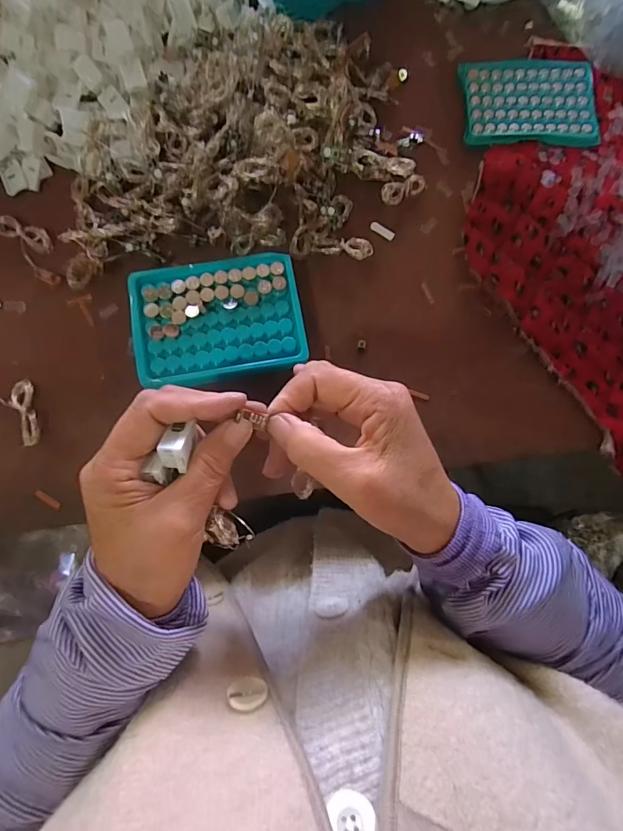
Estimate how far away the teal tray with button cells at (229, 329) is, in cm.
36.4
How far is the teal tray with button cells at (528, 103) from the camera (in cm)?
42.3
